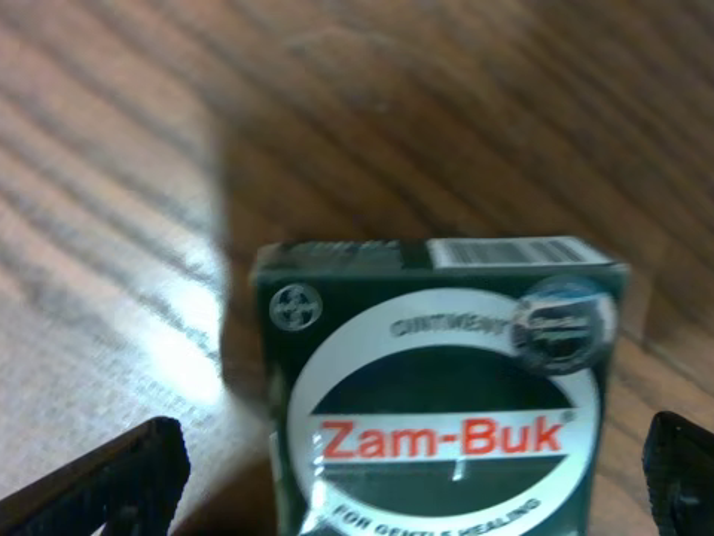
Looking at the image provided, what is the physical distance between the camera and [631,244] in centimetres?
10.0

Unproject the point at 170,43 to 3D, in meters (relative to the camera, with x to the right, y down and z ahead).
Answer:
(-0.035, -0.043, 0.095)

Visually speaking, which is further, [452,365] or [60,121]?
[60,121]

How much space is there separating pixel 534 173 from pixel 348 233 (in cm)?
4.1

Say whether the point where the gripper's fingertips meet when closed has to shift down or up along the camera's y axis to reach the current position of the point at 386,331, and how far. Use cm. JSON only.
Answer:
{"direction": "up", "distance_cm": 2.3}

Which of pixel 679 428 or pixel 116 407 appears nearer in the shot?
pixel 679 428

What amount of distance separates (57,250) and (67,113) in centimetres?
2.9

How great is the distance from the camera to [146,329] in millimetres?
114

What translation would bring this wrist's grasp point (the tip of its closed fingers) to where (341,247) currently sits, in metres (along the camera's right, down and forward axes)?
(-0.011, -0.038, 0.003)

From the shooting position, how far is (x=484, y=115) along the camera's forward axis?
0.310 ft

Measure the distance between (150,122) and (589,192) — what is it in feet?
0.30

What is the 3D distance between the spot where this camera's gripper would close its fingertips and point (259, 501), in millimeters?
53

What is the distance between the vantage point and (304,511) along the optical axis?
0.296ft

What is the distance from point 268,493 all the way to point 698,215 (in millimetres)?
122

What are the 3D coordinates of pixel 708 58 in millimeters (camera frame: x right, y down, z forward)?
(69, -41, 88)

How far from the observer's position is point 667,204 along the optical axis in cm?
9.7

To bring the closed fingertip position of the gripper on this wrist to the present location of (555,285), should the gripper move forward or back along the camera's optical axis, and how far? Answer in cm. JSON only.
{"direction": "back", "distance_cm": 1.7}

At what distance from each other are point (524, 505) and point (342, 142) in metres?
0.08

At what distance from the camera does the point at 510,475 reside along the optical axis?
0.278 feet

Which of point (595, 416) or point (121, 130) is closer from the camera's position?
point (595, 416)

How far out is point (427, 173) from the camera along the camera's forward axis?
0.10m

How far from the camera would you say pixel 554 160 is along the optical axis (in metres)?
0.10

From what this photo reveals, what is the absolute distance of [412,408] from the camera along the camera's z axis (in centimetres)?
8.3

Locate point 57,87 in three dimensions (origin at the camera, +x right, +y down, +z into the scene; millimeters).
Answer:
(-58, -35, 99)

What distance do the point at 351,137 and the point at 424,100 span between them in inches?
0.64
